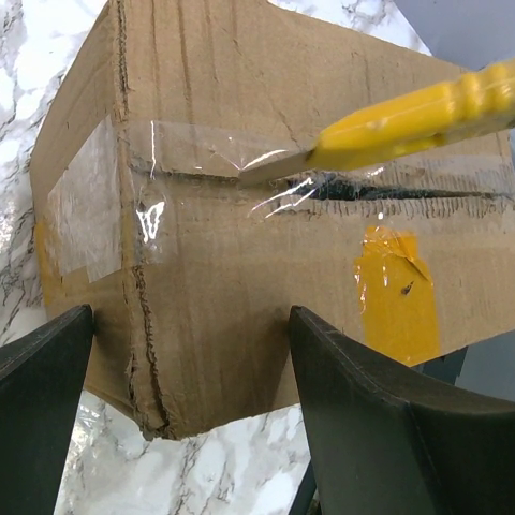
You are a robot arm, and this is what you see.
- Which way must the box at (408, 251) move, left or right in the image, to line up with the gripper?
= left
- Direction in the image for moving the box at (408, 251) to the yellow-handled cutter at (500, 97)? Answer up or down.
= up
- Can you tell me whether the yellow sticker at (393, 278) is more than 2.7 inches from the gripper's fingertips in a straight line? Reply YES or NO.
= YES
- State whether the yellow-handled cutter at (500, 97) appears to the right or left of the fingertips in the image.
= right
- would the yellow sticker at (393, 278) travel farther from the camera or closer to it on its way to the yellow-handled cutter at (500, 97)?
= closer
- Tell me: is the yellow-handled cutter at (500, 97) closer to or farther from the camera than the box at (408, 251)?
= closer
